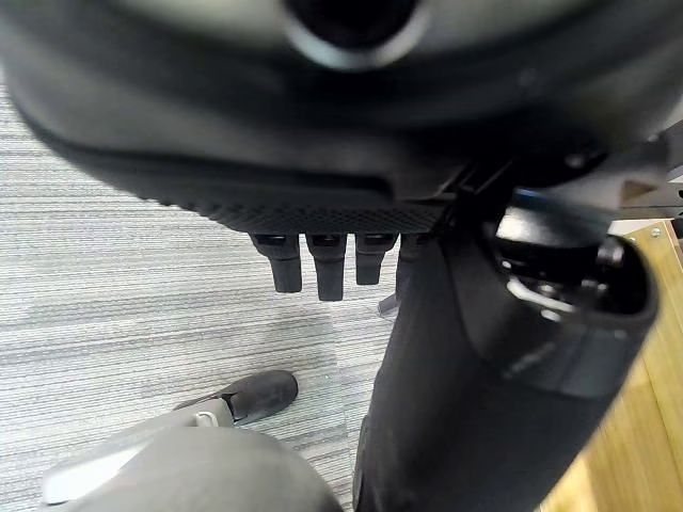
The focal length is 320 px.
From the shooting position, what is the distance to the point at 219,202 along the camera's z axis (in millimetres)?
72

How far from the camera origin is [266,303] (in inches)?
21.24

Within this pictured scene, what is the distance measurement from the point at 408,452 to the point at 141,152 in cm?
7.4

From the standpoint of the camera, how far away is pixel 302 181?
0.205ft

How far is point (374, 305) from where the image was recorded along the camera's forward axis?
1.910ft

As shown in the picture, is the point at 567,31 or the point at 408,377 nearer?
the point at 567,31

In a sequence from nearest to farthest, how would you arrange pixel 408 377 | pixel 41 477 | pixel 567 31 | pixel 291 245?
pixel 567 31 < pixel 408 377 < pixel 291 245 < pixel 41 477

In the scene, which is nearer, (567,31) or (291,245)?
(567,31)

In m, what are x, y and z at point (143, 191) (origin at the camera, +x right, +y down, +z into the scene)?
(-0.043, -0.016, 0.065)

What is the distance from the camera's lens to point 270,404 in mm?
476

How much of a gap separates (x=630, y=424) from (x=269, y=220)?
18.41 inches

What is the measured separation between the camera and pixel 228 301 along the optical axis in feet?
1.730

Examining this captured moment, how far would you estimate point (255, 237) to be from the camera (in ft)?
0.401

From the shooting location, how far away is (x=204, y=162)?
0.187 ft

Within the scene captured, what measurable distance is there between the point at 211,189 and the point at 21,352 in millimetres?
609

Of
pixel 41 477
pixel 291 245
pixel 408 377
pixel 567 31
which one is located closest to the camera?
pixel 567 31

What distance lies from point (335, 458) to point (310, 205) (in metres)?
0.565

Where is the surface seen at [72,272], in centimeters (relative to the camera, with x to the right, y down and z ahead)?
(-42.3, 0.4, 48.6)

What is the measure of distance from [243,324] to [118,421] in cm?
21.7

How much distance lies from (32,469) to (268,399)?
0.335m

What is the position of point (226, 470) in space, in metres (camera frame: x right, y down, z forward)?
(-0.059, 0.092, 0.150)

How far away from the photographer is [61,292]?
1.573 feet

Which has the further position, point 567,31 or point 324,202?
point 324,202
